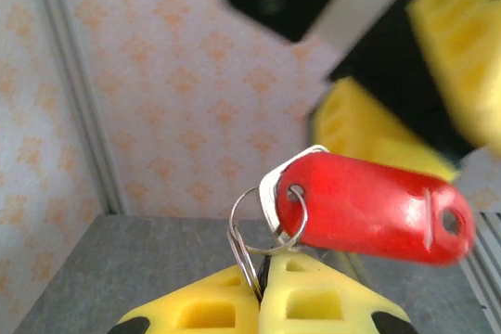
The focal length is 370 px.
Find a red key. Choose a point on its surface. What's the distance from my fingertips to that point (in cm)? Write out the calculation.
Where the fingertips would meet: pixel (260, 271), depth ≈ 9.4 cm
Red key: pixel (370, 209), depth ≈ 8.5 cm
Forward = object depth − fingertip depth = 8.5 − 9.4 = -0.9 cm
Right of the fingertips ≈ 2.6 cm
Down from the fingertips ≈ -1.8 cm
Straight-line distance = √(forward² + right² + down²) = √((-0.9)² + 2.6² + (-1.8)²) = 3.3 cm
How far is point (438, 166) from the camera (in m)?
0.13
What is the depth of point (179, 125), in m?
0.71
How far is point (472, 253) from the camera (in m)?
0.65
